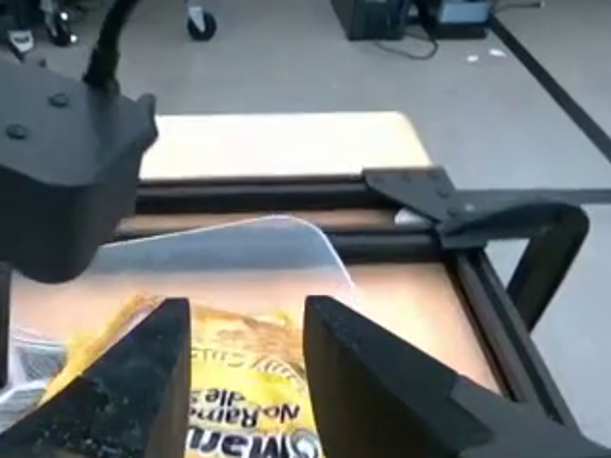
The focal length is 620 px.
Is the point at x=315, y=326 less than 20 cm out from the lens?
yep
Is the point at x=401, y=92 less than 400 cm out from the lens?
yep
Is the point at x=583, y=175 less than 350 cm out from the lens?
yep
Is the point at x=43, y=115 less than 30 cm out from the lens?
yep
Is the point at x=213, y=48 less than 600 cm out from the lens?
yep
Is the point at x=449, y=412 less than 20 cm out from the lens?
yep
